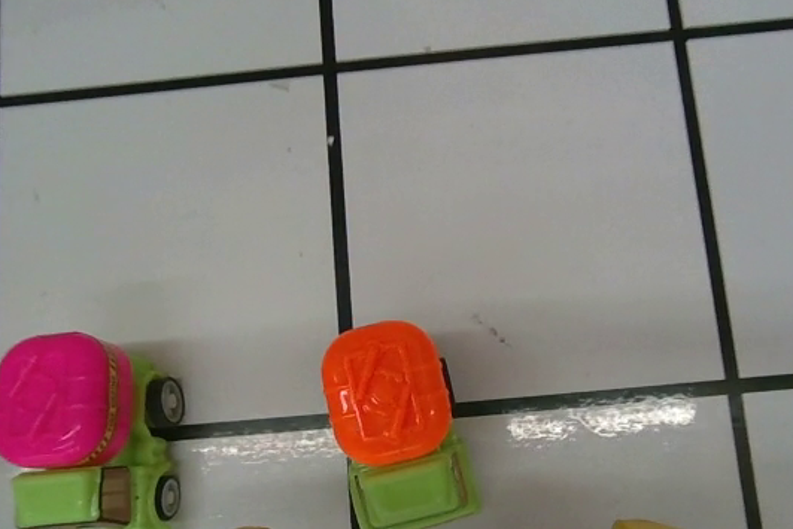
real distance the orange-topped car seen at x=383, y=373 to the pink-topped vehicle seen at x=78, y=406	66mm
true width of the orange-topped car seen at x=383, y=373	25mm
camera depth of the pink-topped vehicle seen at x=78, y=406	124mm
